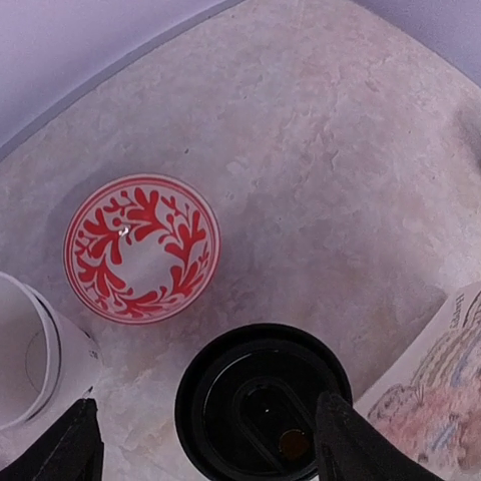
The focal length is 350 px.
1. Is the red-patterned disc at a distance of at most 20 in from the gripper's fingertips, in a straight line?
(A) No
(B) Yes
B
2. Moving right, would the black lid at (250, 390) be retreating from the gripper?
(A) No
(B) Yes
B
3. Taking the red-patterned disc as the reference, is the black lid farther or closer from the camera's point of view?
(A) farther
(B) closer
B
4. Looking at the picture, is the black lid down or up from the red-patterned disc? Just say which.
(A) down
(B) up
A
